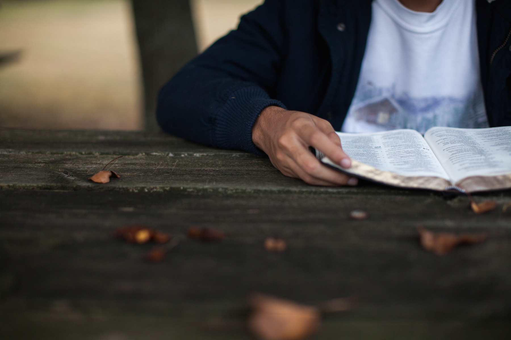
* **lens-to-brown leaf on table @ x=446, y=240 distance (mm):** 482
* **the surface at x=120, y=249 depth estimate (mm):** 484
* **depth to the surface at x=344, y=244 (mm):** 493
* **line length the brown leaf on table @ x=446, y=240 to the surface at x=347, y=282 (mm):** 117
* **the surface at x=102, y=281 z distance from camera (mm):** 444
